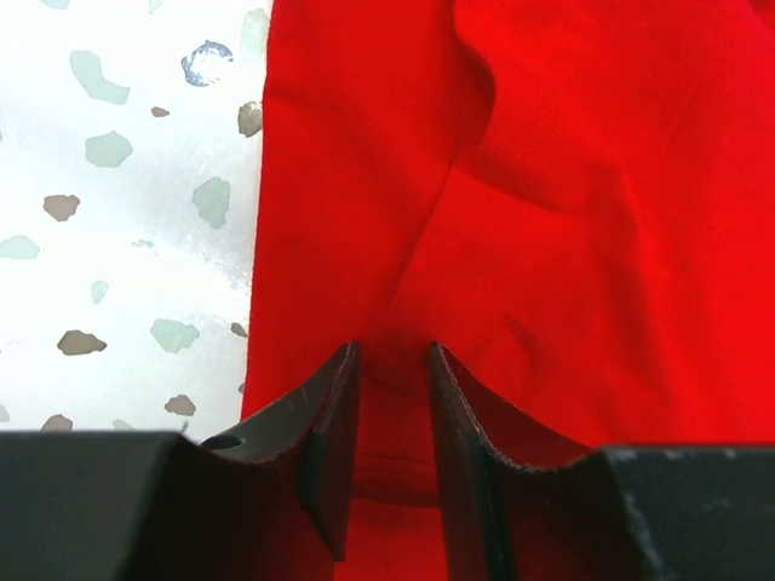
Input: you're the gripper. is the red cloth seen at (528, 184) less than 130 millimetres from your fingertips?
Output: yes
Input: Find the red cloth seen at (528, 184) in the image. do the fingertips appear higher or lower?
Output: lower
